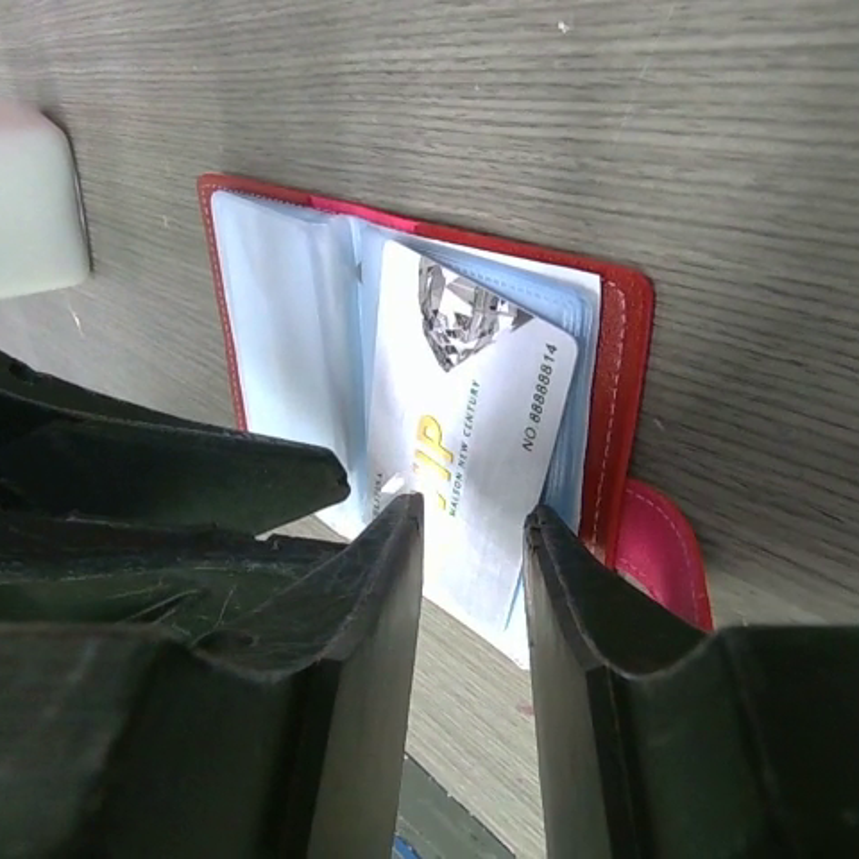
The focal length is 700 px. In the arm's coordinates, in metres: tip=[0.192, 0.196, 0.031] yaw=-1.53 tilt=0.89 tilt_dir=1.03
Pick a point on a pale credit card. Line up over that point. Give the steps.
Pale credit card: pixel (471, 371)
Where the gripper would land: (501, 498)
Error right in the picture ≈ -0.009 m
Error up in the picture ≈ 0.027 m
Picture right, in the arm's axes = (cos(yaw), sin(yaw)) = (cos(-1.53), sin(-1.53)) = (0.041, -0.999)
Picture up, in the arm's axes = (-sin(yaw), cos(yaw)) = (0.999, 0.041)
Move = error right × picture right + error up × picture up = -0.009 × (0.041, -0.999) + 0.027 × (0.999, 0.041) = (0.027, 0.010) m
Goal = tip + move = (0.192, 0.196) + (0.027, 0.010) = (0.219, 0.206) m
Distance to move = √(0.027² + 0.010²) = 0.029 m
Lined up before the move (within 0.02 m)? 0.029 ≥ 0.02, so no
